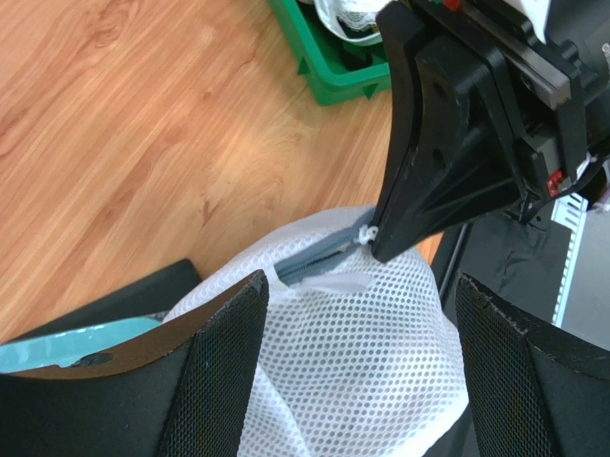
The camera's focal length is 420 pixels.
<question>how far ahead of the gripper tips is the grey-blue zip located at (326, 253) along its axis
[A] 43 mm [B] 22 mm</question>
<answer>[A] 43 mm</answer>
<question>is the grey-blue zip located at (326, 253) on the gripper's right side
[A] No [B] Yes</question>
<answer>[A] No</answer>
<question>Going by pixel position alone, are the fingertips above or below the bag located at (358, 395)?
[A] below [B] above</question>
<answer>[B] above</answer>
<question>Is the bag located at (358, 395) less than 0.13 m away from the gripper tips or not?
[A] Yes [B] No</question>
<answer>[A] Yes</answer>
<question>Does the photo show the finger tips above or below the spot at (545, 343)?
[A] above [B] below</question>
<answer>[A] above</answer>
